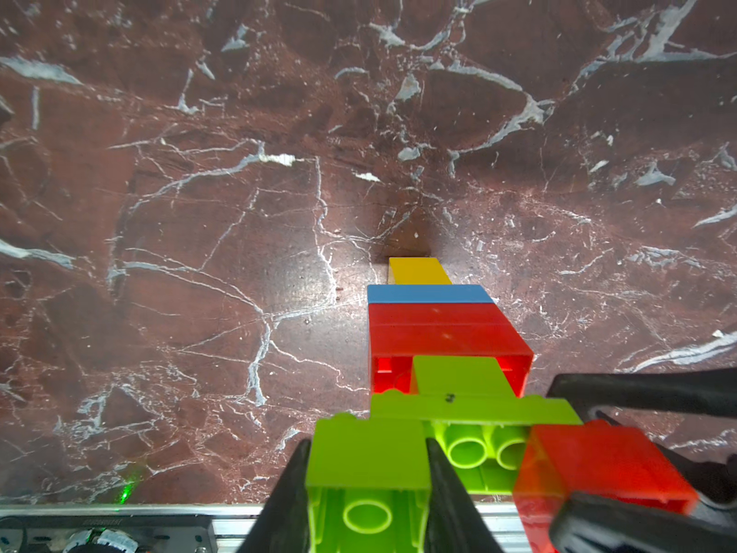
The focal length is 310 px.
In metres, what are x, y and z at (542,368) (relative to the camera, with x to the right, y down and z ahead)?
(0.142, 0.070, 0.254)

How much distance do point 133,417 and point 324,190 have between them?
24.0 centimetres

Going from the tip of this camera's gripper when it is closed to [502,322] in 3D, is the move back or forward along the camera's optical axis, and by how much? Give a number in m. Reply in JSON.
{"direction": "forward", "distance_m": 0.043}

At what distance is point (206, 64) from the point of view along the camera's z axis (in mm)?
163

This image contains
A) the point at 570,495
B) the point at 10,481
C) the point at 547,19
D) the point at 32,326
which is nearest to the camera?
the point at 570,495

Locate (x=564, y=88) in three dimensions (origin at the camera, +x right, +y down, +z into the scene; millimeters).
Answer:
(111, -100, 175)

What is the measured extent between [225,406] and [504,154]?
10.67 inches

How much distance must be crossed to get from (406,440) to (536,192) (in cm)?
17.5

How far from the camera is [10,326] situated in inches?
8.61

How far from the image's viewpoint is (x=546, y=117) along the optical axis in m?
0.181

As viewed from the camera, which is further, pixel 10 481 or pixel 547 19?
pixel 10 481

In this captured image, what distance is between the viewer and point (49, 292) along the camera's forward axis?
210mm

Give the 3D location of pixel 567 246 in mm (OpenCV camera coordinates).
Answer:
(136, -19, 213)

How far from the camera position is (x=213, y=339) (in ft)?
0.754

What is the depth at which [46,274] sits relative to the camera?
0.672 ft

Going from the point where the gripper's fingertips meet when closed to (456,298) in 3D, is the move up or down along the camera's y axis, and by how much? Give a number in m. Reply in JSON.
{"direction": "up", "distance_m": 0.040}

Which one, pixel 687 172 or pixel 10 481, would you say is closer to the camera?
pixel 687 172

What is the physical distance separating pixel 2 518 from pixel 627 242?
0.567 metres

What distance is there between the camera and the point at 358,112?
0.176 meters

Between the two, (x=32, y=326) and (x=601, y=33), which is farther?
(x=32, y=326)

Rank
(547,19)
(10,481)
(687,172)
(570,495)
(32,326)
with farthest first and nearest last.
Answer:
(10,481)
(32,326)
(687,172)
(547,19)
(570,495)

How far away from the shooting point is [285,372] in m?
0.244

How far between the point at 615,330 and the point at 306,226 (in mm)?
246

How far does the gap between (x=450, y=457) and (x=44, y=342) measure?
0.957ft

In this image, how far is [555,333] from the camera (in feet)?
0.791

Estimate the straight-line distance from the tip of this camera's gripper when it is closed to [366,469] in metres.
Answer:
0.017

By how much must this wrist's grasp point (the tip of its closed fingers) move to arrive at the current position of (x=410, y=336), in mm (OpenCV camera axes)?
(17, -27, 33)
